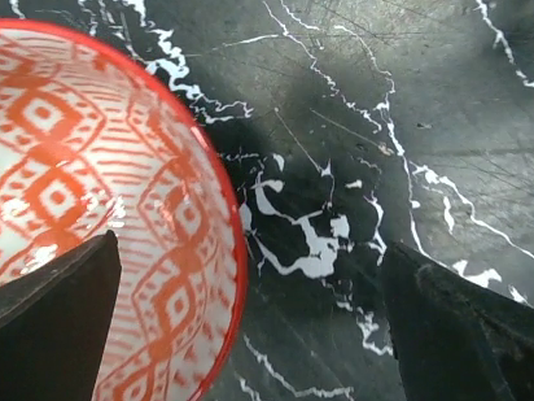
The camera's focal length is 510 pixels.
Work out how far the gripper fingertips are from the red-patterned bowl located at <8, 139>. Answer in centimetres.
8.6 cm

